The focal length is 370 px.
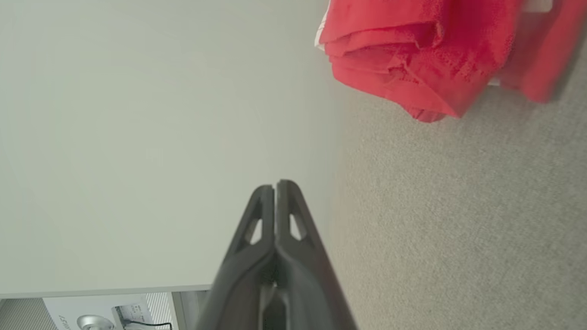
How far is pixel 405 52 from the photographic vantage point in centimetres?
16.7

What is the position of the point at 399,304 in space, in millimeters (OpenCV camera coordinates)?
(87, 115, 311)

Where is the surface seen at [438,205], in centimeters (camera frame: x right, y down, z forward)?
(9.3, 2.6, 24.4)

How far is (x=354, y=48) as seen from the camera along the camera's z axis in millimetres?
186

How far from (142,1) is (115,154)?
34.6 cm

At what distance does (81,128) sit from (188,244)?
40.2cm

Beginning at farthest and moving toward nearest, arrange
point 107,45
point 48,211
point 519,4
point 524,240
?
point 48,211
point 107,45
point 524,240
point 519,4

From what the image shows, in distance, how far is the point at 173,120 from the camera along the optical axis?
32.26 inches

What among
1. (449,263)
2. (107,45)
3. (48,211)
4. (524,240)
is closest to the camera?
(524,240)

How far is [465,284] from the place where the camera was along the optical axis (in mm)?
224

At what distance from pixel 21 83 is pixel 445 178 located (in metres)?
0.834

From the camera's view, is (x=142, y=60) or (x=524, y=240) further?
(x=142, y=60)

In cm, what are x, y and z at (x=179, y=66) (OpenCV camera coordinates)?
(-23.9, -20.7, 76.3)

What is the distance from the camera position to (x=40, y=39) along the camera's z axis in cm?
69.3

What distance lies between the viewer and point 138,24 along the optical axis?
0.713 meters

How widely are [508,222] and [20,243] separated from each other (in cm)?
108.9

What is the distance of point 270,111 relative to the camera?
0.836 metres

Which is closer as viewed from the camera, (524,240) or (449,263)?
(524,240)

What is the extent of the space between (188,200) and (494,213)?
82.0 centimetres

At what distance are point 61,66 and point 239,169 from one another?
1.435 feet

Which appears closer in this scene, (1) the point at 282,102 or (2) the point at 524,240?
(2) the point at 524,240

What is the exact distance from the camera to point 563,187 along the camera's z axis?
15.8 centimetres

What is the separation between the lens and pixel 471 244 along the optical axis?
0.708 ft
